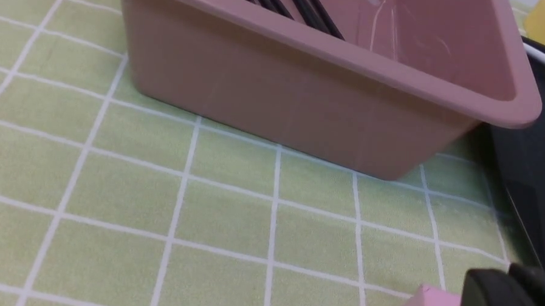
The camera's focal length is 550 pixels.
What distance is pixel (x=34, y=269) from the camera at? (in centimetres) Roughly is fine. Answer in a sentence. The z-distance from the camera to pixel (x=34, y=269) is 22 cm.
Depth of pixel (x=290, y=71) from the viewer? (in centimetres) Roughly is fine. Answer in a sentence. Relative to the camera, pixel (x=290, y=71) sits at a depth of 26 cm.
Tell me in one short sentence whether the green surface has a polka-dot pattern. No, it has a grid of pale lines.
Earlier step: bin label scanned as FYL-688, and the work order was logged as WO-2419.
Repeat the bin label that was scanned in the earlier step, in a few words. Bin label FYL-688
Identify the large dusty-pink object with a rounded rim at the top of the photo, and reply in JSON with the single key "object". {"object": "plastic bin"}
How far does the box @ (x=295, y=93) lie from the point of view of this shot? (in centimetres) Roughly is fine. Answer in a sentence. Looking through the camera, the box @ (x=295, y=93) is about 27 cm away.
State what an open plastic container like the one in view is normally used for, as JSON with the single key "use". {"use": "holding and storing items"}
distance pixel (x=290, y=71) and pixel (x=34, y=269)
(in centimetres) Roughly is fine. Answer in a sentence. The distance separating pixel (x=290, y=71) and pixel (x=34, y=269) is roughly 14 cm.
